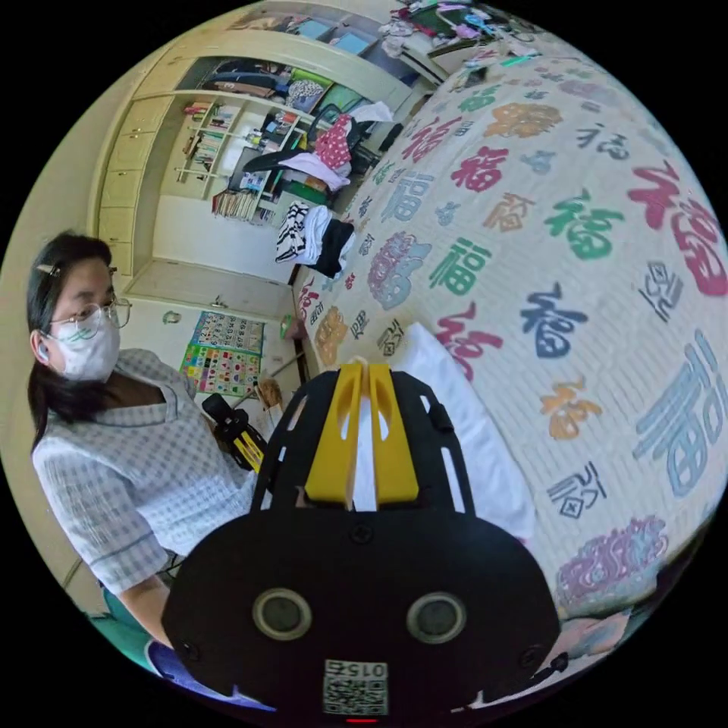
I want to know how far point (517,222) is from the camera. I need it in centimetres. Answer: 22.8
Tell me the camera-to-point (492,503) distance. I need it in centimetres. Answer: 23.5
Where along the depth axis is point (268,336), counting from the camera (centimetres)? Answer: 209.9
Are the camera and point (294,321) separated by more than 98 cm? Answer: Yep
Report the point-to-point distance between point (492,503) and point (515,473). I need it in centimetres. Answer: 5.7
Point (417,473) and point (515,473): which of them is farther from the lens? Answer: point (515,473)
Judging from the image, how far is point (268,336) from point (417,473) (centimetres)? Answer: 231.9
